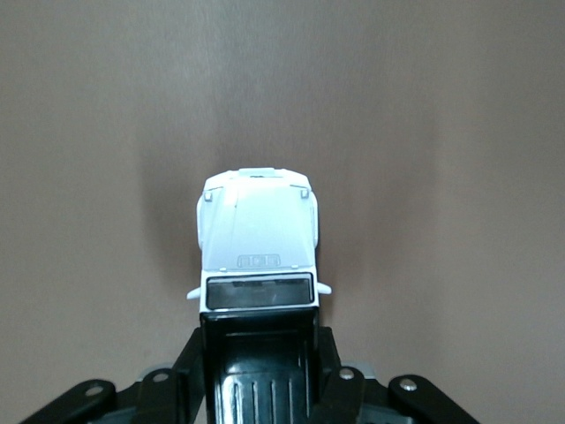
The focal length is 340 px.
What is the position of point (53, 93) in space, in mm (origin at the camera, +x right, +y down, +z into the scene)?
(-108, -57, 158)

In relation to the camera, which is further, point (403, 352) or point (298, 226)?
point (403, 352)

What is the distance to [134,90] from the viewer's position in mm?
159

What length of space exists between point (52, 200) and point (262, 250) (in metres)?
0.107

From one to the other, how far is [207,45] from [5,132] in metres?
0.102

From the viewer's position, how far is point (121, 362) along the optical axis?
17.2cm

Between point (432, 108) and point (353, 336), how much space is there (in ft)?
0.398

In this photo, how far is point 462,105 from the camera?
16.8 centimetres

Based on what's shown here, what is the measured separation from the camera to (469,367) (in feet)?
0.596

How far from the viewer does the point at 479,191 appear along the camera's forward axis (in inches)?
6.79

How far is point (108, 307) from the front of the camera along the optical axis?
0.169 meters

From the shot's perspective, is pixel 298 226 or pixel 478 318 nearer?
pixel 298 226

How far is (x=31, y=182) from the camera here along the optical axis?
161 mm

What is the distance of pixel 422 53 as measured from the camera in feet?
0.540

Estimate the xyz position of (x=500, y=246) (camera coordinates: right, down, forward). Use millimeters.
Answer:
(112, 16, 176)

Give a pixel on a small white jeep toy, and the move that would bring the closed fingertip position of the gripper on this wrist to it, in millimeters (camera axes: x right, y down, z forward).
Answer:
(257,246), offset (-1, -50, -25)

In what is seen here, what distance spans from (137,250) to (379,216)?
4.75 inches
